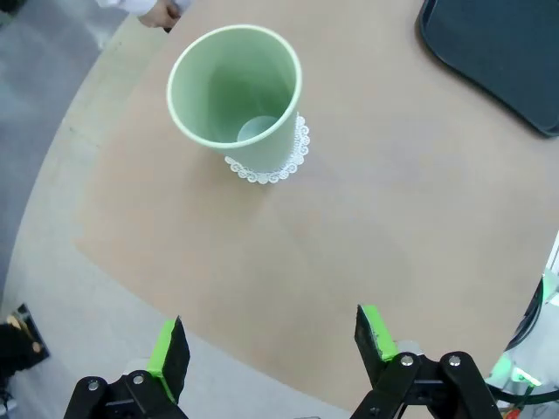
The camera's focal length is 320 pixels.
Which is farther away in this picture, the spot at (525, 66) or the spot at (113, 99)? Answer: The spot at (113, 99) is more distant.
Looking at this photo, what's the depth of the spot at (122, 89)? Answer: Roughly 1.3 meters.
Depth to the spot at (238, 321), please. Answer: The spot at (238, 321) sits about 0.3 meters away.
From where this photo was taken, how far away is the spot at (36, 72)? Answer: Estimated at 1.3 meters.
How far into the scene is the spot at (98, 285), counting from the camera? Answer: About 1.2 meters from the camera.
